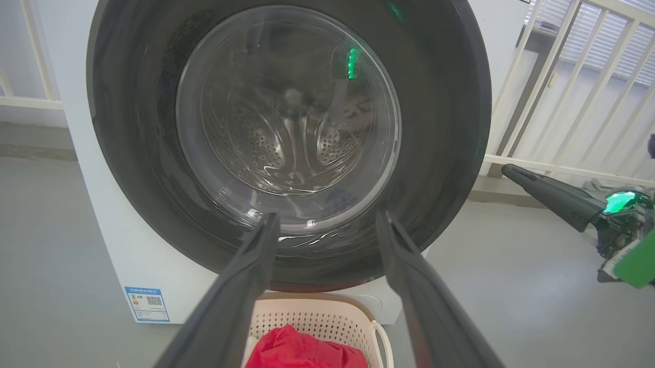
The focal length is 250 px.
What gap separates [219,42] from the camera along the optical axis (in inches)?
11.72

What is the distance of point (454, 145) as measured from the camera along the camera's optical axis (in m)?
0.326

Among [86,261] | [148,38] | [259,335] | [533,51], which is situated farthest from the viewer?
[533,51]

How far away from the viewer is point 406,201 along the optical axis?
1.264ft

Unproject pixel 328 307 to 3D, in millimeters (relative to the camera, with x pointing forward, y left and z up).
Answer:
(526, 2, -233)

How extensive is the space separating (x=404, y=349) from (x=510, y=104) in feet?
5.098

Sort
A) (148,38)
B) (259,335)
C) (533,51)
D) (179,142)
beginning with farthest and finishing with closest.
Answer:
1. (533,51)
2. (259,335)
3. (179,142)
4. (148,38)

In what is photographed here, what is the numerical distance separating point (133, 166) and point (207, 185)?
3.96 inches

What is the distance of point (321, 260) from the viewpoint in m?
0.433

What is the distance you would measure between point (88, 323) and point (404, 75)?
79.7cm

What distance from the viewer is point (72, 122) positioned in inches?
12.47

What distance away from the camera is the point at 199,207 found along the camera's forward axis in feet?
1.231

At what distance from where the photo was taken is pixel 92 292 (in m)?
0.592

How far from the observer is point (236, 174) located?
1.371 ft

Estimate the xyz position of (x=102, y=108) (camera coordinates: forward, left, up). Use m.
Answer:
(0.275, 0.262, 0.104)

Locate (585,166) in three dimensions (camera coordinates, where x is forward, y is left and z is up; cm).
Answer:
(162.5, -174.7, 21.7)

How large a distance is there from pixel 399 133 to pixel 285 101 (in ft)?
0.568

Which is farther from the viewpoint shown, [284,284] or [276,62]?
[284,284]

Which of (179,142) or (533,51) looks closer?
(179,142)

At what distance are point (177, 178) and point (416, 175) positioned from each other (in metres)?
0.349

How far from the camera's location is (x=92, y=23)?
24.8cm

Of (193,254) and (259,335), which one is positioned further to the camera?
(259,335)

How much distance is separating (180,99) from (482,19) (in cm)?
41.3
